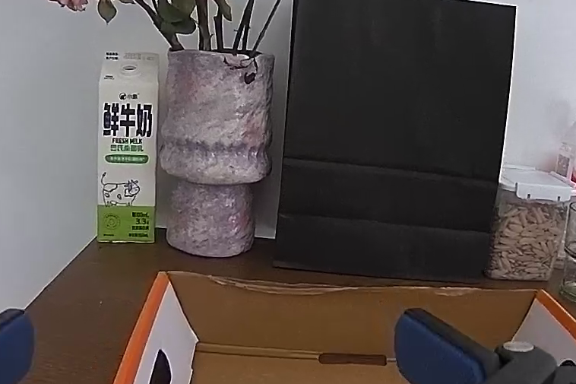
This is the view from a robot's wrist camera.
1. Is the milk carton small enough across to fit a 4 cm opening?
no
2. The milk carton: how long? [centimetres] Roughly is fine.
23 cm
3. Depth reading at the black paper bag? [centimetres] Roughly is fine.
61 cm
